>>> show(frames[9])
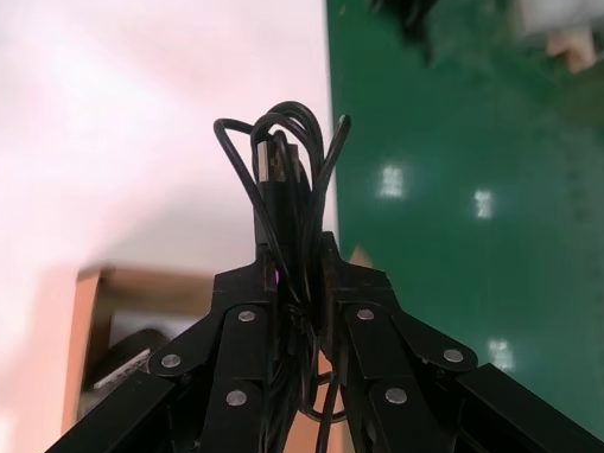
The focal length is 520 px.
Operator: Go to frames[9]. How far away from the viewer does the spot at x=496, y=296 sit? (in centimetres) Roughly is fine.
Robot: 193
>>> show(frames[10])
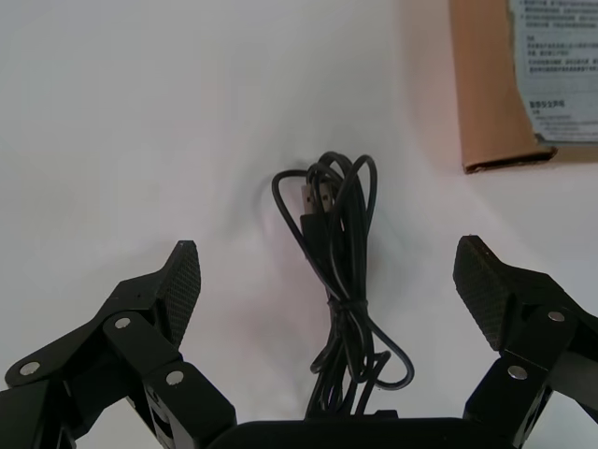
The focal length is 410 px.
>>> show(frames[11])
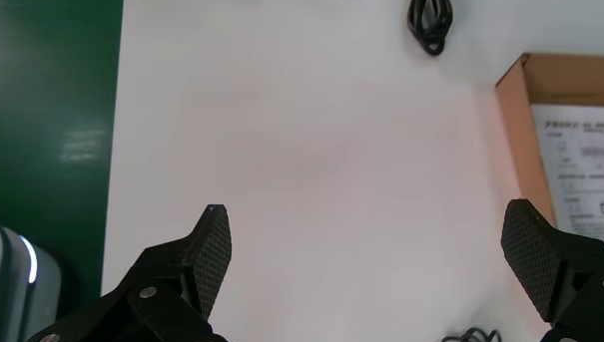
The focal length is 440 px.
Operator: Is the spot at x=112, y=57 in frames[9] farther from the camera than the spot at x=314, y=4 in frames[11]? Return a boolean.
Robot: false
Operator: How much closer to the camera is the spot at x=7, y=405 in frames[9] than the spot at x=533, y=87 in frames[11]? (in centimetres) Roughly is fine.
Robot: 15
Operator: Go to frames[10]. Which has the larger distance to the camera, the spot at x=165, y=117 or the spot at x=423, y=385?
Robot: spot at x=423, y=385
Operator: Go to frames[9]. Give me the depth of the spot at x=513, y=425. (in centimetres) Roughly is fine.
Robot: 9
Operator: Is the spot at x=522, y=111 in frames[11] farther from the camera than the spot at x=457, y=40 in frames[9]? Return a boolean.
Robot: false
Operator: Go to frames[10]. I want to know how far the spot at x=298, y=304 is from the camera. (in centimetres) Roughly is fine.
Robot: 19
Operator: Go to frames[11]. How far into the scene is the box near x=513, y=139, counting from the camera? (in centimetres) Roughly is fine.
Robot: 41
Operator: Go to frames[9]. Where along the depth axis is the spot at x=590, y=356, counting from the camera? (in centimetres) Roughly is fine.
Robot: 225
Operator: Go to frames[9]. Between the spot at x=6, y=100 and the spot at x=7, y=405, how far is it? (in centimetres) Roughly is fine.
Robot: 18
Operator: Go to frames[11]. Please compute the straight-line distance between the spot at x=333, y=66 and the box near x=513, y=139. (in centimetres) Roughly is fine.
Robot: 19
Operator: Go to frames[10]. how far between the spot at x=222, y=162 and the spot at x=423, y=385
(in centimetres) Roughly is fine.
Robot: 15
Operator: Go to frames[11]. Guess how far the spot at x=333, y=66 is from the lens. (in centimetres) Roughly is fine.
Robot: 43
